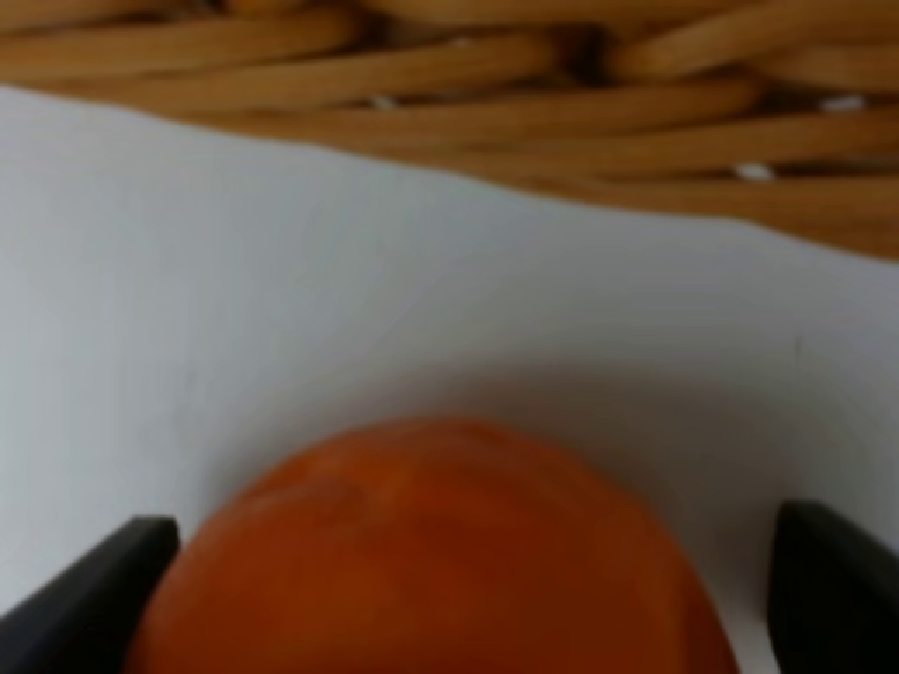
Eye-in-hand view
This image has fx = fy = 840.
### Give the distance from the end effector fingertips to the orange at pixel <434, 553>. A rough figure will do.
The gap is 3 cm.

